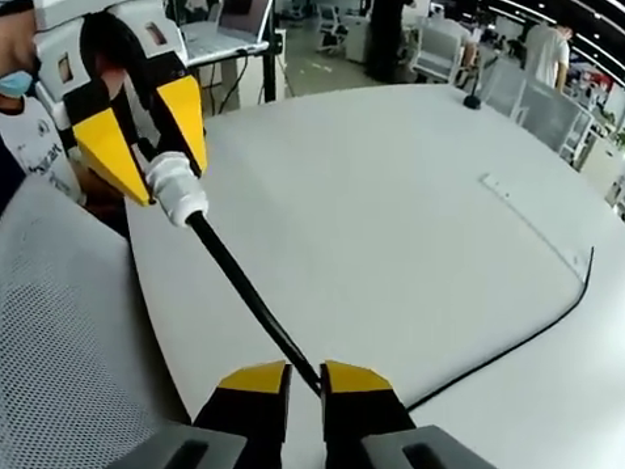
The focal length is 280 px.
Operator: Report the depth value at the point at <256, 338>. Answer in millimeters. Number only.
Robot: 250
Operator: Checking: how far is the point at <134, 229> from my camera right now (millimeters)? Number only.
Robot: 322
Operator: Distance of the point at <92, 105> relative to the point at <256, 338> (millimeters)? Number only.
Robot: 233
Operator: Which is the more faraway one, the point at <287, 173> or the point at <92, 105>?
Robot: point at <287, 173>
